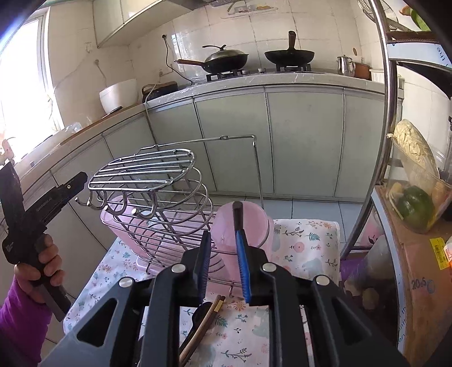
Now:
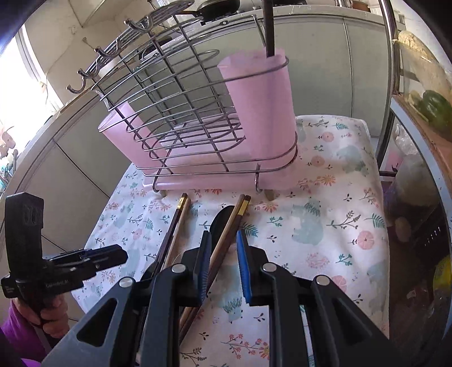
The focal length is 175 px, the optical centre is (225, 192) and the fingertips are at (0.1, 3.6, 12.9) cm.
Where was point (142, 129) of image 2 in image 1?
[138, 229]
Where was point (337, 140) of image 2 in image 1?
[306, 252]
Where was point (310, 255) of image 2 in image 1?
[264, 344]
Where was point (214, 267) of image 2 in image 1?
[194, 345]
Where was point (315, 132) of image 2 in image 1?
[289, 241]
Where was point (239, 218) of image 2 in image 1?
[215, 314]
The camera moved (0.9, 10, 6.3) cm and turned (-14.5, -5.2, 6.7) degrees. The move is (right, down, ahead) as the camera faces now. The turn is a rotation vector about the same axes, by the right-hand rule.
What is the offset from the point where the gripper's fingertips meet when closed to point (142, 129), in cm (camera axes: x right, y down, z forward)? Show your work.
Same point in image 1: (138, 229)
Lens distortion: too large to triangulate
Depth by eye ≈ 23.8 cm
Right of the camera ≈ -12.9 cm
Down from the camera ≈ -9.8 cm
Offset = (right, down, depth) - fingertips = (-12.9, -9.8, 23.8) - (0.1, 3.6, 12.9) = (-13.0, -13.4, 10.9) cm
Between the fingers? no
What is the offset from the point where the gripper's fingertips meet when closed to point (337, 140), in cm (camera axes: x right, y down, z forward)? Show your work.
Same point in image 1: (306, 252)
Lens distortion: too large to triangulate
Depth by eye ≈ 22.6 cm
Right of the camera ≈ 17.9 cm
Down from the camera ≈ -8.2 cm
Offset = (right, down, depth) - fingertips = (17.9, -8.2, 22.6) - (0.1, 3.6, 12.9) = (17.8, -11.8, 9.7) cm
Between the fingers? no
